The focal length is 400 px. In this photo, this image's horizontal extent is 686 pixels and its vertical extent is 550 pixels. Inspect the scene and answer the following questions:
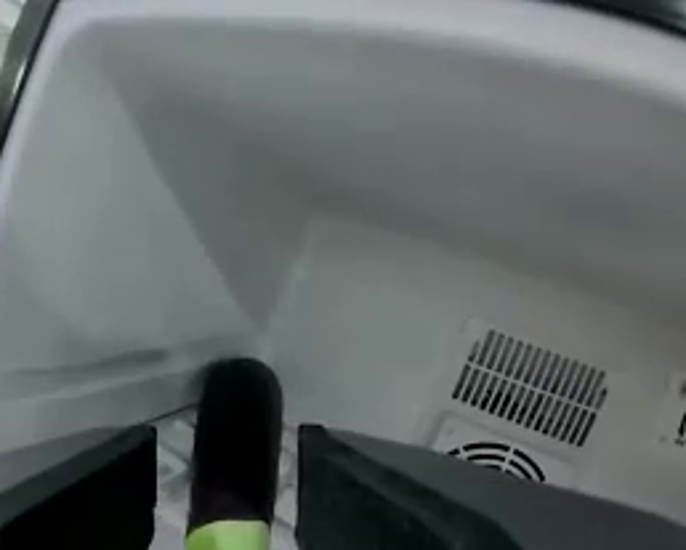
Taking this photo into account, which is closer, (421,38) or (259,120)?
(421,38)

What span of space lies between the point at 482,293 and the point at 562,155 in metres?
0.183

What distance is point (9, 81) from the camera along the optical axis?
0.078m

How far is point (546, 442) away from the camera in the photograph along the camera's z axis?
240 mm

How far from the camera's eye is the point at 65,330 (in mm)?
112

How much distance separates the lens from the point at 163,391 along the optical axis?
0.184 meters

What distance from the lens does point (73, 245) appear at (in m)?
0.104

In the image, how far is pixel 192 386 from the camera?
210 mm

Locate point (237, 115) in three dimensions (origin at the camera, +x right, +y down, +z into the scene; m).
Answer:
(-0.032, -0.051, 0.118)

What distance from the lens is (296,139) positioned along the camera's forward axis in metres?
0.127

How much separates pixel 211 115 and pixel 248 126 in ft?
0.044

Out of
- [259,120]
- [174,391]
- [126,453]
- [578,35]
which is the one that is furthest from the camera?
[174,391]

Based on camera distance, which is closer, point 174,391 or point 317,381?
point 174,391

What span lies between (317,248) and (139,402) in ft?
0.495

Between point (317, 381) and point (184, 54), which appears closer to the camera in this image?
point (184, 54)

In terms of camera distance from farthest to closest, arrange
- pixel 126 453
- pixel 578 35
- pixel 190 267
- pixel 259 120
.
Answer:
pixel 190 267 → pixel 259 120 → pixel 126 453 → pixel 578 35

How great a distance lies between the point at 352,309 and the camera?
0.267 m

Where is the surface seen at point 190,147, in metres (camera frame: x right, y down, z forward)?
(-0.055, -0.047, 0.134)

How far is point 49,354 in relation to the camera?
0.108m

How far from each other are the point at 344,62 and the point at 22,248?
96 mm

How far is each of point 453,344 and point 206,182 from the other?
0.179 metres

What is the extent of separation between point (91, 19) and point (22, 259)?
6.9cm

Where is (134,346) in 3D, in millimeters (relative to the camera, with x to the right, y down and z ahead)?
(-84, 32, 150)
